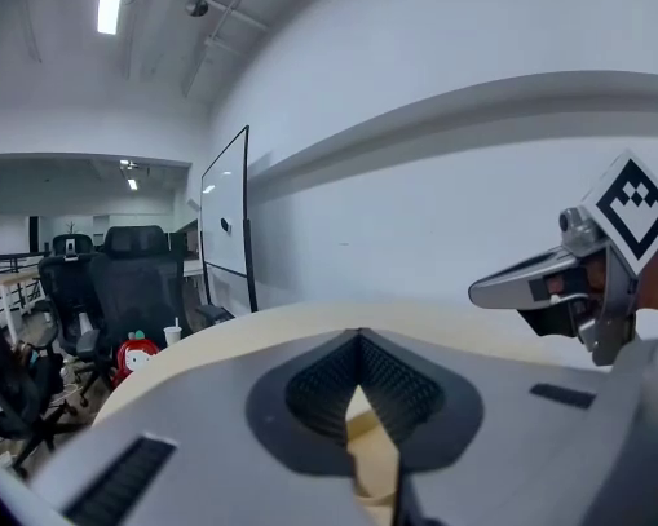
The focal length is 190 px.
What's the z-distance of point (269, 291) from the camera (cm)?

159.5 centimeters.

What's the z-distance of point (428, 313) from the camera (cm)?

60.8 centimeters.

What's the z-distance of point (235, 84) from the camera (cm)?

154.6 centimeters.

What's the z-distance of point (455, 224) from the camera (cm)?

60.3 centimeters.

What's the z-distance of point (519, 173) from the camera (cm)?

41.4 centimeters.

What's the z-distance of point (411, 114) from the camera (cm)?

54.7 centimeters.

